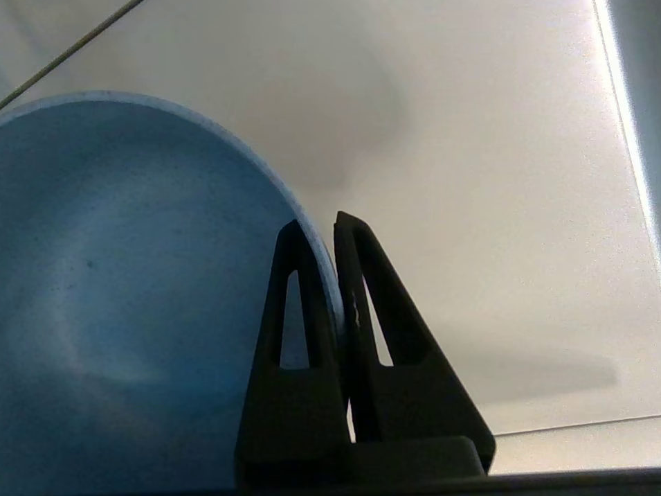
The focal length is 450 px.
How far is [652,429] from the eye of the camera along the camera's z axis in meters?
0.278

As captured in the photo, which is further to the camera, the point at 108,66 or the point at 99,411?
the point at 108,66

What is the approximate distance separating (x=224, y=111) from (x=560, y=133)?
0.512ft

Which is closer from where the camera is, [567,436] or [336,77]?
[336,77]

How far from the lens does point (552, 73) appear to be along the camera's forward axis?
0.195 metres

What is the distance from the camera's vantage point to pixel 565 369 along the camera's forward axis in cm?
26.7

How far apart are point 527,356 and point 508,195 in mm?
101

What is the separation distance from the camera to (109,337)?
0.576ft

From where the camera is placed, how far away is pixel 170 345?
0.179 m

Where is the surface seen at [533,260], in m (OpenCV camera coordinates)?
(0.101, 0.006, 0.238)

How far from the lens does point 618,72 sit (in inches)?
7.56

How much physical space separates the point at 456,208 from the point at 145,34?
0.572 ft

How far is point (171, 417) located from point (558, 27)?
8.50 inches

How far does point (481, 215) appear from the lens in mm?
231

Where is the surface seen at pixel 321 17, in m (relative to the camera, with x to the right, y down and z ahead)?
(-0.005, -0.100, 0.198)

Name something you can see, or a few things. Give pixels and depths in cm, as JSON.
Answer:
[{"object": "blue-grey bowl", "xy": [77, 296], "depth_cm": 17.1}]

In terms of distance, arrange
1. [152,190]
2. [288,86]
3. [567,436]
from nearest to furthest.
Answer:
[152,190] < [288,86] < [567,436]

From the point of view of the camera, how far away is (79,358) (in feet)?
0.557
